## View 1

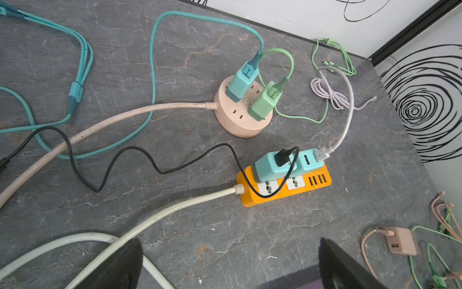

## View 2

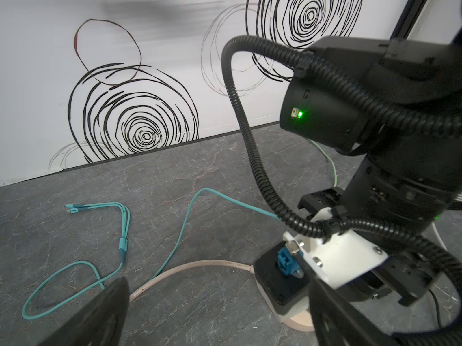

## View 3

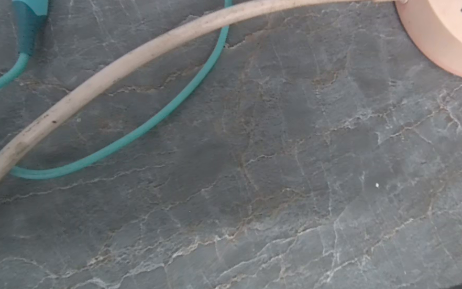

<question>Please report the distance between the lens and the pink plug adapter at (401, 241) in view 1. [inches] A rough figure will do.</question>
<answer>13 inches</answer>
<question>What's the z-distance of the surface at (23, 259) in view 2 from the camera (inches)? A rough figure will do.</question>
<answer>12 inches</answer>
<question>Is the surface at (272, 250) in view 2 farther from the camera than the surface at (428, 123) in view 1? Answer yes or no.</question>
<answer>No</answer>
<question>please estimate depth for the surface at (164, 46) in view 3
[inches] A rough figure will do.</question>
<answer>6 inches</answer>
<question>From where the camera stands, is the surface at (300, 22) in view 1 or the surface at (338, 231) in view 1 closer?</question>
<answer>The surface at (338, 231) in view 1</answer>
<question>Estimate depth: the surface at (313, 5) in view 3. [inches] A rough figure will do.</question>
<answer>7 inches</answer>
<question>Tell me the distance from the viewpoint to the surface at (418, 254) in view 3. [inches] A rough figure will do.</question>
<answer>7 inches</answer>
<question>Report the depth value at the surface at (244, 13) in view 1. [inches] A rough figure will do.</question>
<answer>19 inches</answer>
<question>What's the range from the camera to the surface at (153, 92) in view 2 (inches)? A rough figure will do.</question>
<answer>19 inches</answer>
